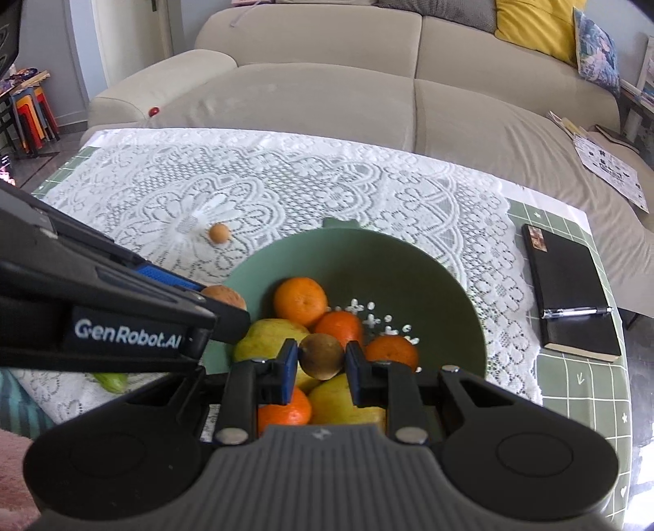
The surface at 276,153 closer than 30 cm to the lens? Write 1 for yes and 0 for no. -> 0
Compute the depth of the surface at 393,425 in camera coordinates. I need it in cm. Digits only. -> 6.1
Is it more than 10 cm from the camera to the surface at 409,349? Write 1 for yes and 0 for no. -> 1
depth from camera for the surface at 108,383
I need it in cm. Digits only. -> 21.6
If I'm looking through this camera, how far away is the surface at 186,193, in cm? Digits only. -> 42.4
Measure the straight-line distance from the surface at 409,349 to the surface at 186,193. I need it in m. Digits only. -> 0.382
